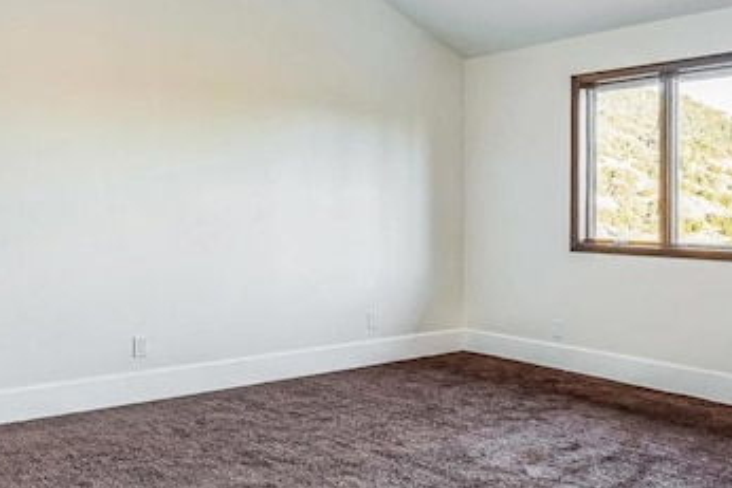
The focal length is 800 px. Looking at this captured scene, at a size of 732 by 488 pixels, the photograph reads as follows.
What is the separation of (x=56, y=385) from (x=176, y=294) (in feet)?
2.94

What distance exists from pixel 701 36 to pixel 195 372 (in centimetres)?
378

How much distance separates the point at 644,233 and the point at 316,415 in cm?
259

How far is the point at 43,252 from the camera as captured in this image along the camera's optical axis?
439 cm

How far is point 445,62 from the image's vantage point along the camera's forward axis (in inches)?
252

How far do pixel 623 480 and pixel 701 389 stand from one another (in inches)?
70.9

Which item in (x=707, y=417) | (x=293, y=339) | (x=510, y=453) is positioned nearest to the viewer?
(x=510, y=453)

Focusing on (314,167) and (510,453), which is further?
(314,167)

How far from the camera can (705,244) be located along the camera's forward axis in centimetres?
519

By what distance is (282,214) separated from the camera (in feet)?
17.9

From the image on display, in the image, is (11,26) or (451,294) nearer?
(11,26)

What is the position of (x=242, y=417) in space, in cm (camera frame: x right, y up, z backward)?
(-70, -98, -448)

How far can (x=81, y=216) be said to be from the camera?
4526mm

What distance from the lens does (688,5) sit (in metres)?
4.97

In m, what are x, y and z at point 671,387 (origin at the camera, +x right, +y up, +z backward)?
(1.94, -0.92, -5.27)

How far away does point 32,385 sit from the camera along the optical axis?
14.4 ft

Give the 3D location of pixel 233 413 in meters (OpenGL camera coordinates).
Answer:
(-0.77, -0.97, -4.57)

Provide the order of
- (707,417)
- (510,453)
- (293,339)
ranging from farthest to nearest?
(293,339)
(707,417)
(510,453)

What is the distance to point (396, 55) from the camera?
239 inches

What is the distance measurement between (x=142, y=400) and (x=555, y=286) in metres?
3.04

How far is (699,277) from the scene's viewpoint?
16.9 ft

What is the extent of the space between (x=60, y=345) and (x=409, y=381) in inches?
89.7

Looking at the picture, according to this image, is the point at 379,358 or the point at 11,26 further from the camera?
the point at 379,358
